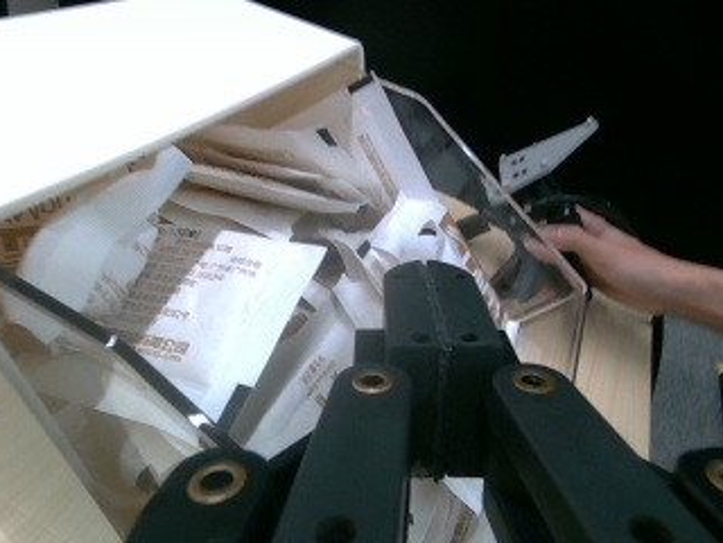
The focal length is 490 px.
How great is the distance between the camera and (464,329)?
0.280ft

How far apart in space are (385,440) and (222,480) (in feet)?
0.066

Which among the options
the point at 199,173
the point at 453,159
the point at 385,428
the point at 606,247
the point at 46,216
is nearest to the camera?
the point at 385,428

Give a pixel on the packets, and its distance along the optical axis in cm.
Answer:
(227, 306), 11.1 cm

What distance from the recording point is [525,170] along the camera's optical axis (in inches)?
16.06

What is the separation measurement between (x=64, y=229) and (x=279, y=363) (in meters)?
0.051

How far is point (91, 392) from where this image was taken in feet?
0.329

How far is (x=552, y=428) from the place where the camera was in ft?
0.200

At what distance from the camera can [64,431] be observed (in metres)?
0.099

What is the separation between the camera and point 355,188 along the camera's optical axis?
158 mm

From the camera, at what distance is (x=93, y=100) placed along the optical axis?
10.6 cm

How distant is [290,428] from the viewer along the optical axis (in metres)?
0.094

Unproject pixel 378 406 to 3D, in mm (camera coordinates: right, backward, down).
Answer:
(2, -67, 18)

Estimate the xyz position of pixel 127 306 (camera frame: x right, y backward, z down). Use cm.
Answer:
(-5.3, -11.4, 0.8)

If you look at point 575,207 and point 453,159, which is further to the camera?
point 575,207

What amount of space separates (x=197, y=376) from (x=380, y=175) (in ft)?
0.323

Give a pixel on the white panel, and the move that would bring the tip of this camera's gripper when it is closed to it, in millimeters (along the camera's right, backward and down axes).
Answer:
[102, 102], offset (-68, 7, -43)

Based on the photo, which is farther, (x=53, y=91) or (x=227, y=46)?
(x=227, y=46)

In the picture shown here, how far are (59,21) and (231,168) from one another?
0.055m
